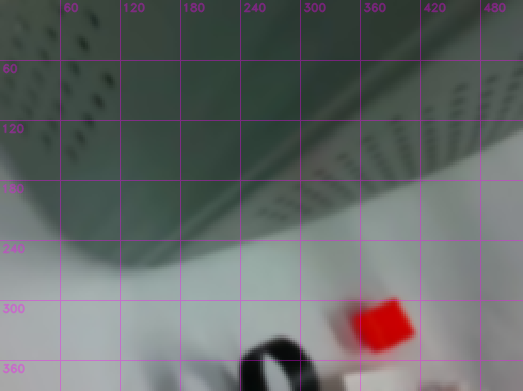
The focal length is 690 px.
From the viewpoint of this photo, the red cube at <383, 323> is 10.5 inches away.
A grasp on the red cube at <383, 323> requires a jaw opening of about 0.8 inches.
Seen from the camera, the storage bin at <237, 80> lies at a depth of 5.2 inches.
